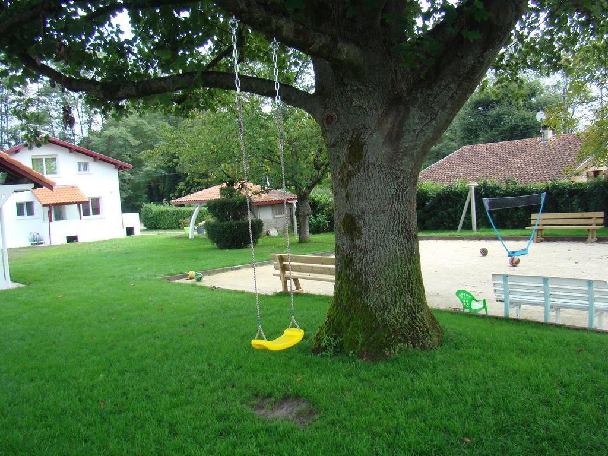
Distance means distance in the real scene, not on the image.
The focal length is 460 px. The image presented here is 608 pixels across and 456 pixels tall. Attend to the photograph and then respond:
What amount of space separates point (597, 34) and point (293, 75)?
4955 mm

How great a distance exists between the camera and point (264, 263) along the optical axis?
14477mm

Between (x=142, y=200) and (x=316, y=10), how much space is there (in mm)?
51215

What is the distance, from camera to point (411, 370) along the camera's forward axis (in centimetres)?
436

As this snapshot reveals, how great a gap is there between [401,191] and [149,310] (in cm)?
520

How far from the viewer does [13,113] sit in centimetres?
681

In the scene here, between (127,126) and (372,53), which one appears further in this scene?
(127,126)

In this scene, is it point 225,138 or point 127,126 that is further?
point 127,126

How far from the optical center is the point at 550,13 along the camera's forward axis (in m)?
6.11

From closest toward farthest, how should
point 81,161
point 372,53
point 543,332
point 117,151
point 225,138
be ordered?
1. point 372,53
2. point 543,332
3. point 225,138
4. point 81,161
5. point 117,151

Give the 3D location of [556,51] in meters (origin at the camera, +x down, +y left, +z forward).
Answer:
(-2.90, -4.15, 7.50)

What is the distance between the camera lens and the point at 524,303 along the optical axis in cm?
621

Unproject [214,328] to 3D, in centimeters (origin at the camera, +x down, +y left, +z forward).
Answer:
(142, 127, 643)

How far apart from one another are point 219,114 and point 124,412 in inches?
607

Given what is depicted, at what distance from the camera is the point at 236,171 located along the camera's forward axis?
20328 mm

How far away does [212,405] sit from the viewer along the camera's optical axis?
12.9ft

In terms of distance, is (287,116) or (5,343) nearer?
(5,343)

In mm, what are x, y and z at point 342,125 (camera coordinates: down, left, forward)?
(-1090, -407, 4852)

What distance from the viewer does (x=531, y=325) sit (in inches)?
237

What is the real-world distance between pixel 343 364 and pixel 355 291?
2.54 ft

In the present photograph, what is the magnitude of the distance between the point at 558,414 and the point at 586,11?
210 inches

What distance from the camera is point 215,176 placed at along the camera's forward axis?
2116cm

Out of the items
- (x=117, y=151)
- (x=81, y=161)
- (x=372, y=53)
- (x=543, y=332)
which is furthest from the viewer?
(x=117, y=151)
